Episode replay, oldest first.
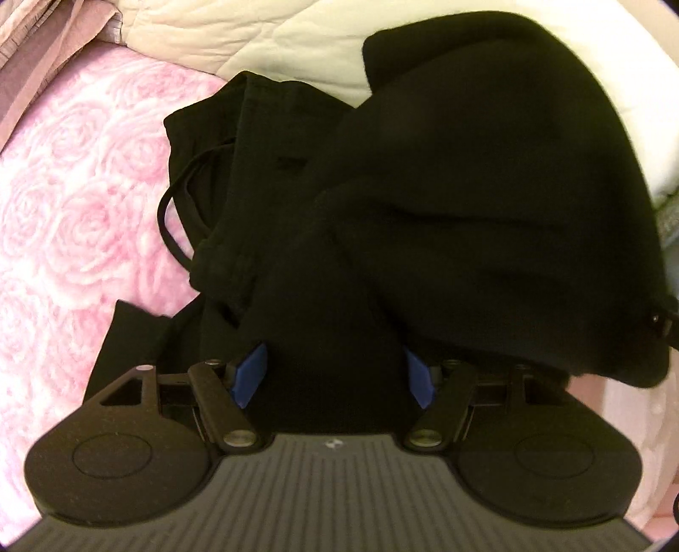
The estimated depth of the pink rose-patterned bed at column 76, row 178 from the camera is 258 mm.
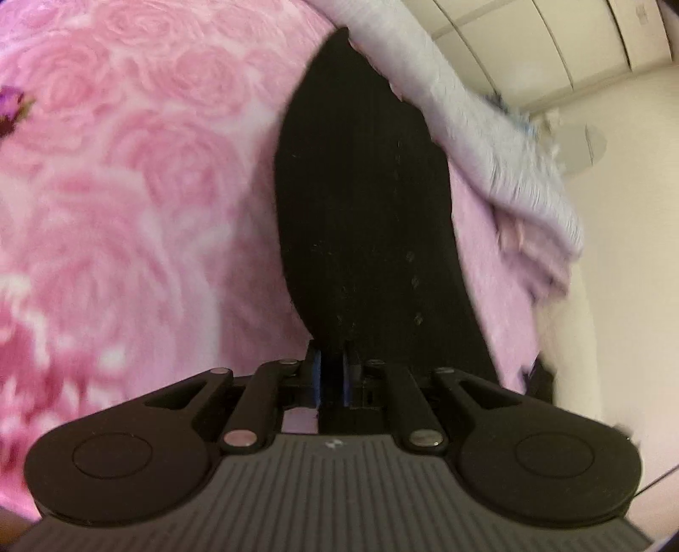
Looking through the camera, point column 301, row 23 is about 360 mm away.
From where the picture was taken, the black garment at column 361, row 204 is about 295 mm away.
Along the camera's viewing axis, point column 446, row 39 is 1552 mm out.
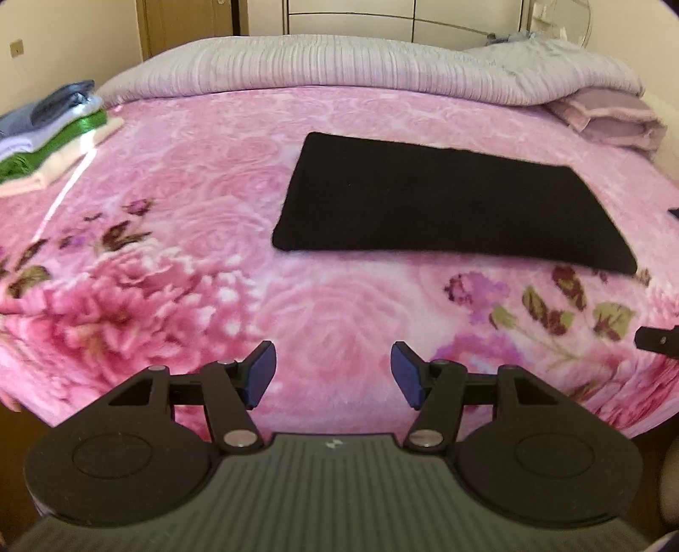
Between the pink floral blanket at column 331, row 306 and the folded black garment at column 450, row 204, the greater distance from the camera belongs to the folded black garment.
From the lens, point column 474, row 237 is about 288 mm away.
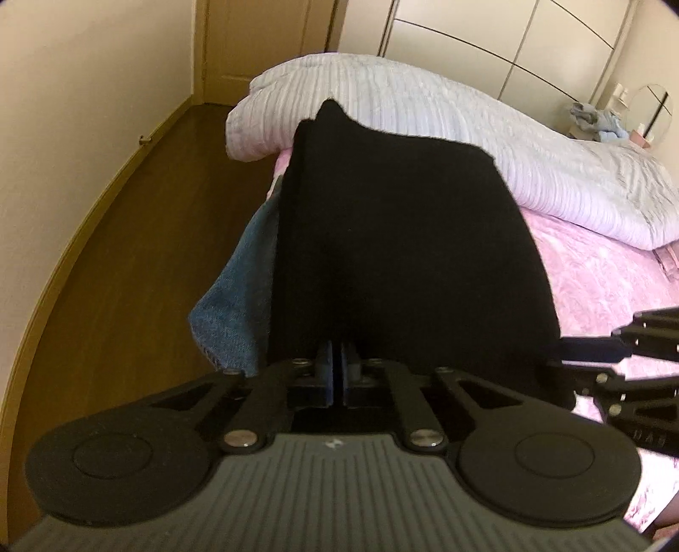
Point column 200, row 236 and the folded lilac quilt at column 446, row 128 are 914 mm apart.
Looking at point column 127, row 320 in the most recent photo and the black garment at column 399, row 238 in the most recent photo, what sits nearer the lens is the black garment at column 399, row 238 in the most recent photo.
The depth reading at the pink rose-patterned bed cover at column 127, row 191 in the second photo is 151 mm.
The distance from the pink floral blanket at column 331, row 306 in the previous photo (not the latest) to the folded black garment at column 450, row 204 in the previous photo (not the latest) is 184 mm.
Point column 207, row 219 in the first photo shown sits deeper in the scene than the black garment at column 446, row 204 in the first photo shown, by 50 mm.
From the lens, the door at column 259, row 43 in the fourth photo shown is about 1435 mm away.
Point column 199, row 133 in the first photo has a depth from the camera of 256 mm.
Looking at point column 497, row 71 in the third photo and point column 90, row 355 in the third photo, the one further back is point column 497, row 71 in the third photo.
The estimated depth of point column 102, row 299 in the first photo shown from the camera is 230 mm.
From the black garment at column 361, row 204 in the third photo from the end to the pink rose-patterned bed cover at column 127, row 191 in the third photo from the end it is 205 mm.
